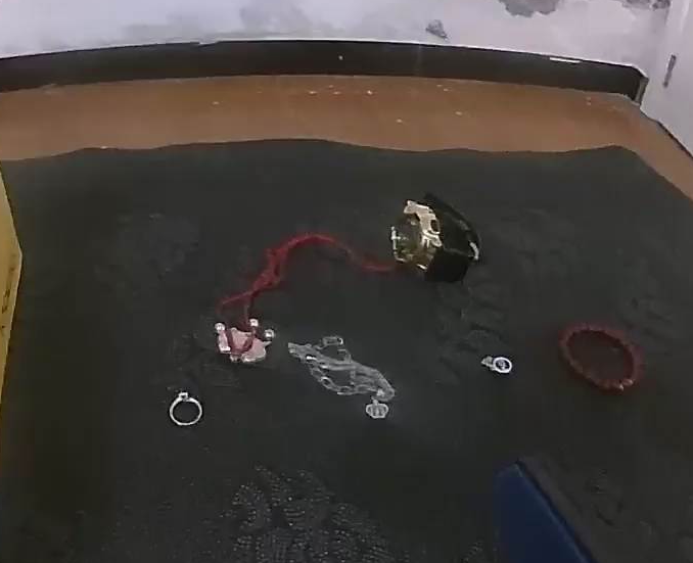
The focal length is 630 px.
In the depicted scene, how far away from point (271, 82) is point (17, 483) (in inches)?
59.37

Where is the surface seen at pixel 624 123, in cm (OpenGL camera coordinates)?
(88.4, 48.5, -179.1)

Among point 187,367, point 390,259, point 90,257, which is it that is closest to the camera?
point 187,367

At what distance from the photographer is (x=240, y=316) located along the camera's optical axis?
0.421 metres

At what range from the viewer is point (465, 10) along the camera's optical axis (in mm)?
1671

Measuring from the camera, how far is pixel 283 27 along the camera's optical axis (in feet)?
5.275

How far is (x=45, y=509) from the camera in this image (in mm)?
295

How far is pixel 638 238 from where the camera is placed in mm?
554

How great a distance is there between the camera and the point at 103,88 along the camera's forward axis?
156.5cm

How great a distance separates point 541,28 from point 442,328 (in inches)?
63.97

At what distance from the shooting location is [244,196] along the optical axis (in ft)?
1.710

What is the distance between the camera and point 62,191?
50.1 cm

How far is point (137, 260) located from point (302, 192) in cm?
15.6

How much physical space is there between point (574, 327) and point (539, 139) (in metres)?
1.275

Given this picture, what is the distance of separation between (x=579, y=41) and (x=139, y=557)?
1.944 metres

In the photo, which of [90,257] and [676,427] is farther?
[90,257]

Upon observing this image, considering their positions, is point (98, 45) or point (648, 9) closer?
point (98, 45)

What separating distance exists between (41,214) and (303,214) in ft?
0.718

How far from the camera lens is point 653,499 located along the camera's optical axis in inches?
13.82

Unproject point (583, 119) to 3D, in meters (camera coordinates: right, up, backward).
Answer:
(0.727, 0.481, -1.762)

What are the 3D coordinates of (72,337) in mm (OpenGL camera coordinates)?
(-180, -37, -385)

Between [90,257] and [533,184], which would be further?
[533,184]

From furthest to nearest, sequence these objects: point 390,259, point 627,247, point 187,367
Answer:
point 627,247 → point 390,259 → point 187,367
